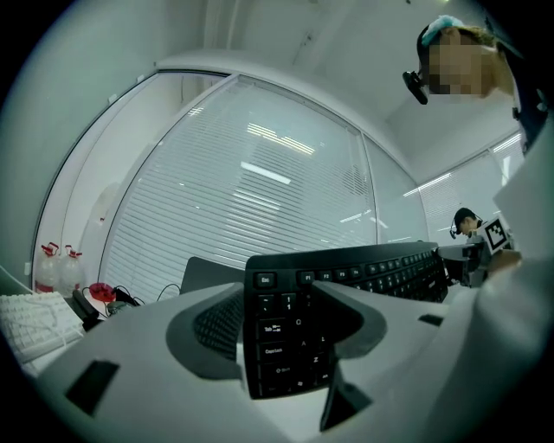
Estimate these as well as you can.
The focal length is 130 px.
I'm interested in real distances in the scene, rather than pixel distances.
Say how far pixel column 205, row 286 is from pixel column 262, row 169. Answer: Approx. 19.5 inches
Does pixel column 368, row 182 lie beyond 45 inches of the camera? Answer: No
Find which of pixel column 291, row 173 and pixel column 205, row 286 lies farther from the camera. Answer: Pixel column 291, row 173
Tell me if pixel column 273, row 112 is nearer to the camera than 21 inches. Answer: No
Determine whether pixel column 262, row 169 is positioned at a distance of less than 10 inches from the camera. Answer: No
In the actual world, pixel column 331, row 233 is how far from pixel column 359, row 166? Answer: Approx. 24.7 inches
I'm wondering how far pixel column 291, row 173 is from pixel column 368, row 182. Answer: Approx. 23.7 inches
